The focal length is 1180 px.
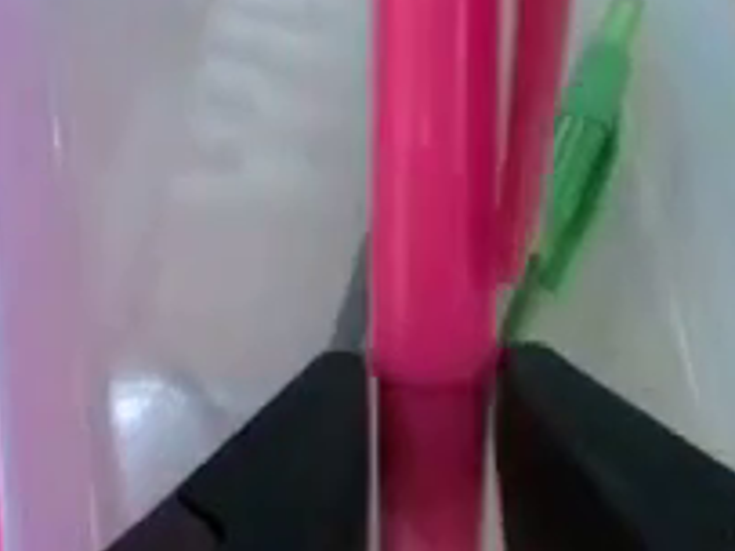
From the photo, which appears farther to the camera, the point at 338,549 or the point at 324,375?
the point at 324,375

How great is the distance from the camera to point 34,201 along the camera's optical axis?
0.683 feet

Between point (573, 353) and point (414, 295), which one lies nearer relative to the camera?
point (414, 295)

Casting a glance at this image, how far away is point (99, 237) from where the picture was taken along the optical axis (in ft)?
0.731

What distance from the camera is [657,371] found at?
0.217 m

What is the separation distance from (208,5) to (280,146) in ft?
0.109

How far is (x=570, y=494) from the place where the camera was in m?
0.081

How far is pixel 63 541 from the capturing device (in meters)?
0.196

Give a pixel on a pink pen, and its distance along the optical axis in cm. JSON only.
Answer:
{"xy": [432, 48], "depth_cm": 9.6}

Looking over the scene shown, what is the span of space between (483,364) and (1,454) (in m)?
0.105

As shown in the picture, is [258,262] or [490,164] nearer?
[490,164]

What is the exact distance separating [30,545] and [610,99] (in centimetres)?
12.8

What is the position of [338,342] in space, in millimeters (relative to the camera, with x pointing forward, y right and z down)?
(219, -6, 12)

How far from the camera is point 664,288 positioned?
22.0 centimetres

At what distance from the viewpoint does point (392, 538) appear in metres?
0.103

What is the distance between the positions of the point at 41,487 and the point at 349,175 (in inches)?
3.16

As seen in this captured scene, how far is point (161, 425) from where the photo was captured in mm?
216

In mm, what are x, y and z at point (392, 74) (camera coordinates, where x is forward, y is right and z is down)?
(98, 2, -17)
